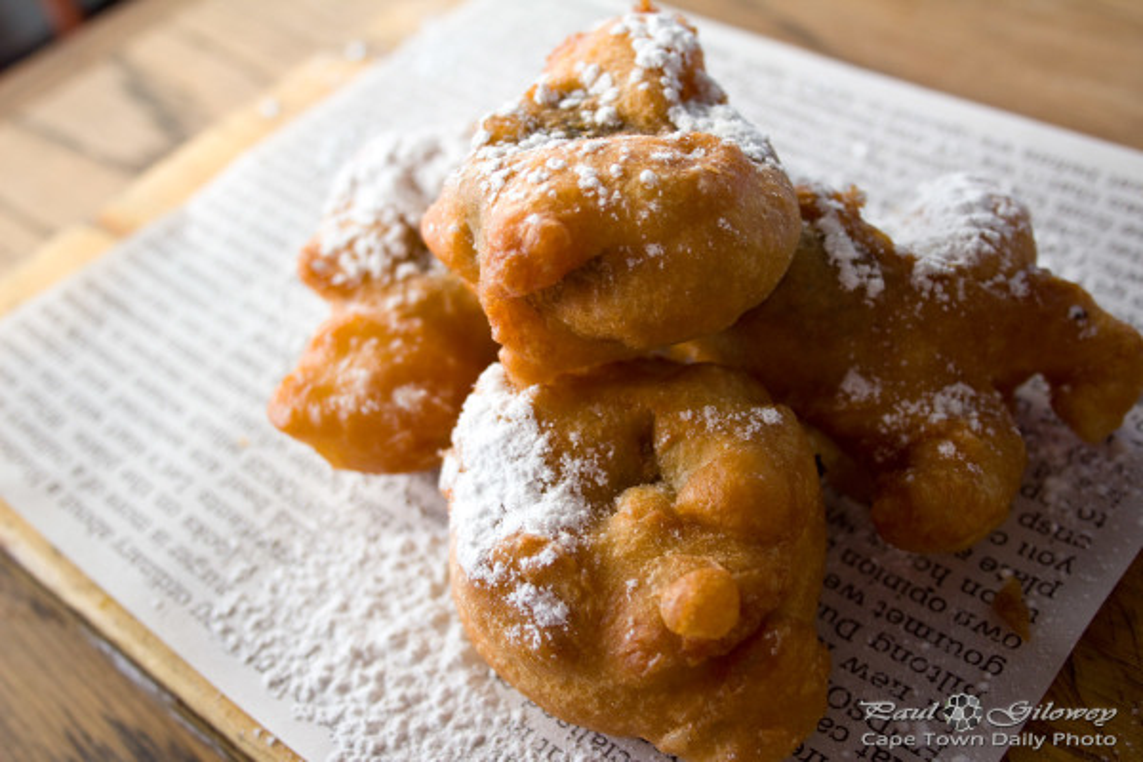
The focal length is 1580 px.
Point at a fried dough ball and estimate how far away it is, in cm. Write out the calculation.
Position in the image: (930, 351)
Edges: (778, 290), (1117, 423)
Apparent span = √((1117 - 778)² + (423 - 290)²) = 364 px
Physical span ≈ 5.8 cm
Depth = focal length · physical span / apparent span = 1580 · 5.8 / 364 = 25.2 cm
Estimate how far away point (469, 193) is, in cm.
23.7
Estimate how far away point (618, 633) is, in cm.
22.5
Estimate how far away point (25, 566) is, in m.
0.298
